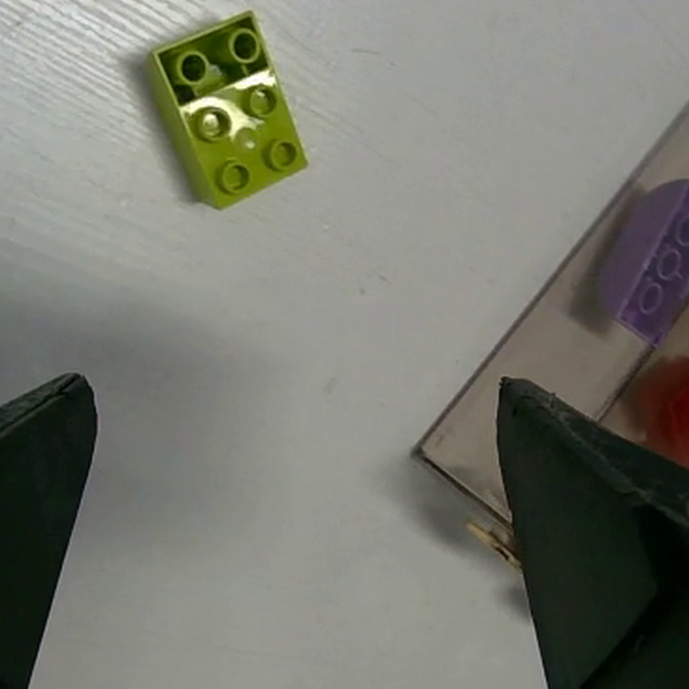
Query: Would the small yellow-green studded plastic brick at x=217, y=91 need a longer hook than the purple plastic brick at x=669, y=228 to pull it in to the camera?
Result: no
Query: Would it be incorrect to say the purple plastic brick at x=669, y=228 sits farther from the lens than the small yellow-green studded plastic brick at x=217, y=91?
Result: no
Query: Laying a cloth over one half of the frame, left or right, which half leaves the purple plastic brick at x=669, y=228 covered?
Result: right
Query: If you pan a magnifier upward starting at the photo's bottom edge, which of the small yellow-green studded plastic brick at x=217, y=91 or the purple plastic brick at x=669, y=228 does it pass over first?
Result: the purple plastic brick
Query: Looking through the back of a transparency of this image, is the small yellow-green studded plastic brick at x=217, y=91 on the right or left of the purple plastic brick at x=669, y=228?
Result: right
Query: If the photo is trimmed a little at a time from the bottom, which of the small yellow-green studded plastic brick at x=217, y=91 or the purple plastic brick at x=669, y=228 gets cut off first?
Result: the purple plastic brick
